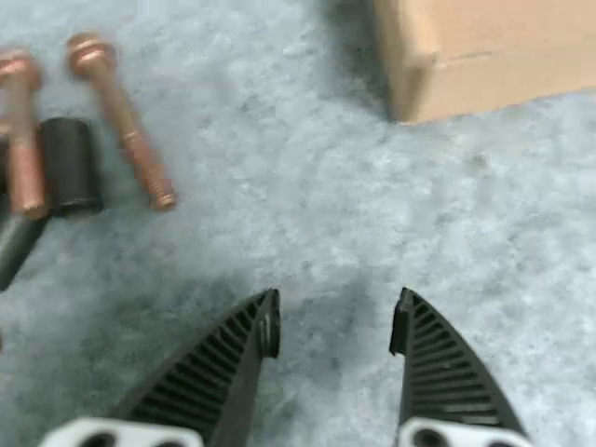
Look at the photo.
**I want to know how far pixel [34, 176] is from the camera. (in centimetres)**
13.9cm.

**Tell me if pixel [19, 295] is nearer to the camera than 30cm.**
Yes.

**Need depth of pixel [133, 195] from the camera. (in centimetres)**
15.3cm.

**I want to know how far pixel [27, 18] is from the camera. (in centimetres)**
17.7cm.

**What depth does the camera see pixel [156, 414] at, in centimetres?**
7.9cm.

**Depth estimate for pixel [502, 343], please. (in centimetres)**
12.8cm.

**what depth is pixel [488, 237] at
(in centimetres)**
13.5cm.

